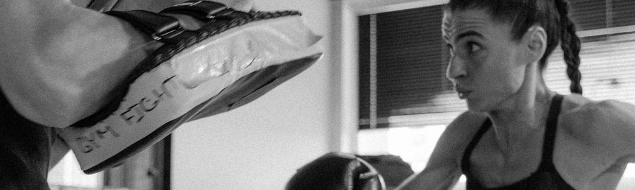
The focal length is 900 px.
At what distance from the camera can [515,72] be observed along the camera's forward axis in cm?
210

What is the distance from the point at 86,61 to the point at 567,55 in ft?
6.08

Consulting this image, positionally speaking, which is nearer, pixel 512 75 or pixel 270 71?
pixel 270 71

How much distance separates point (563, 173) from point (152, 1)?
142 cm

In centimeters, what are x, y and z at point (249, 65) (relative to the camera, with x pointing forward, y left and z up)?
(65, 5, 2)

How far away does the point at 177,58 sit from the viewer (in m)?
0.60

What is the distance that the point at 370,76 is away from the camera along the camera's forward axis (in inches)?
227

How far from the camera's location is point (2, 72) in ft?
1.83

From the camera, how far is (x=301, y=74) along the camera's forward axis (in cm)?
529

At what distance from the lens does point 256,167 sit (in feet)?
16.4

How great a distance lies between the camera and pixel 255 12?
676 mm

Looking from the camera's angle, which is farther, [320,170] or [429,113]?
[429,113]

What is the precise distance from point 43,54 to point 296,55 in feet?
0.68

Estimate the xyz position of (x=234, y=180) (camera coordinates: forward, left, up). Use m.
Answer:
(4.84, 0.45, -0.46)

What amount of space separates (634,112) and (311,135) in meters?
3.62

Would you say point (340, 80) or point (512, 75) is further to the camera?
point (340, 80)

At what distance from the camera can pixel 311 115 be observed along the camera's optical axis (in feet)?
18.2

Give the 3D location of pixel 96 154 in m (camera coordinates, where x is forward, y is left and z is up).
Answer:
(0.63, 0.16, -0.04)

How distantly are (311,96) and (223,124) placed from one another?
3.04 feet

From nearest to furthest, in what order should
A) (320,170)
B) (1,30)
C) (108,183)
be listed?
1. (1,30)
2. (320,170)
3. (108,183)

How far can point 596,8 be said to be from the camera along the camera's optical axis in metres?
4.97

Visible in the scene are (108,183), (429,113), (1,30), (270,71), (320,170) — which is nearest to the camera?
(1,30)

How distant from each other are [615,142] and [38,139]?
62.1 inches
